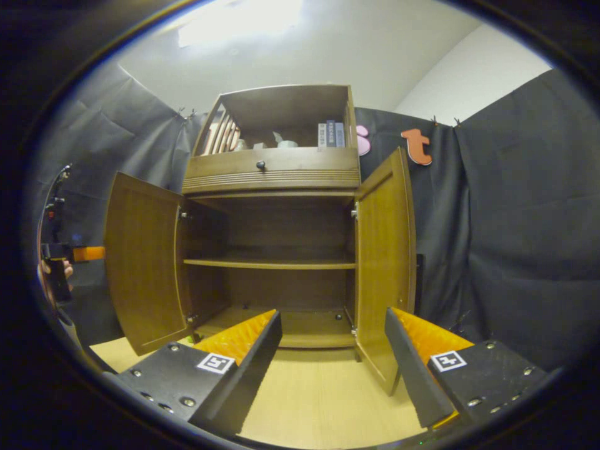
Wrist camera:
- What's the z-distance of the spot at pixel (308, 244) from the camera (millimetres)?
- around 847 millimetres
- the camera and the spot at pixel (276, 125) more than 2000 millimetres apart?
- no
- How far from the camera would you say the spot at pixel (198, 190) is (millimetres)?
- around 541 millimetres
- Identify whichever of the spot at pixel (222, 222) and the spot at pixel (304, 148) lies farther from the camera.
- the spot at pixel (222, 222)
- Is the separation between the spot at pixel (277, 265) and the camera under 700 millimetres?
- yes
- how far between the spot at pixel (304, 148) and the spot at pixel (276, 125)
Use millimetres.
- around 508 millimetres
- What's the camera depth reading for the spot at pixel (408, 212) (millimetres)?
- around 234 millimetres
